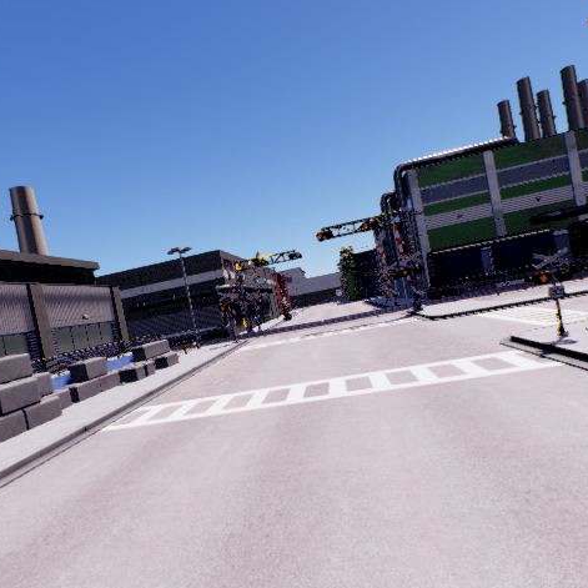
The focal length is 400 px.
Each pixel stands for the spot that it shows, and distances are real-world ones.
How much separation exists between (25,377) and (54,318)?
697cm

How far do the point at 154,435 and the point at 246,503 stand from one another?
6106 mm

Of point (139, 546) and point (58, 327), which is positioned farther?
point (58, 327)

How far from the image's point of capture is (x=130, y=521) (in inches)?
249

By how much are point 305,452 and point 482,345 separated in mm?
11056

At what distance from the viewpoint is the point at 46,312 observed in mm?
20871

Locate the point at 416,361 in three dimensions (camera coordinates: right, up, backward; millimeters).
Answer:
(4587, -2630, -15542)

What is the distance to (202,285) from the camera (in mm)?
49920

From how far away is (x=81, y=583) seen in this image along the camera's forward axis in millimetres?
4839

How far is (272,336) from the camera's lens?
39263 mm

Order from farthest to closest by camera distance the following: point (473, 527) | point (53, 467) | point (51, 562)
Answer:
1. point (53, 467)
2. point (51, 562)
3. point (473, 527)

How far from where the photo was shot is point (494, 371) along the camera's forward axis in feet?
39.8

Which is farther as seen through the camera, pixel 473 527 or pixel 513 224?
pixel 513 224

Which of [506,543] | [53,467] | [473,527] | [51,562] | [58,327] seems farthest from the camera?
[58,327]

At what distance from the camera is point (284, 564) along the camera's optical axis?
469 cm

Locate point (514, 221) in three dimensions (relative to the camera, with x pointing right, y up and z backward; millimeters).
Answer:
(23855, 7678, -46449)

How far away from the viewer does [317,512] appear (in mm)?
5777

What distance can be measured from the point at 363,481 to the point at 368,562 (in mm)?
2020

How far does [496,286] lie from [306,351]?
31361mm

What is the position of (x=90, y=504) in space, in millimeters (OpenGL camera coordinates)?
(-3958, -4107, -7205)

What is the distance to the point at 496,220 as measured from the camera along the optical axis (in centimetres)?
4645

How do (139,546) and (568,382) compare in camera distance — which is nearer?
(139,546)

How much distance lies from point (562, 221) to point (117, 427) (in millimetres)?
49299
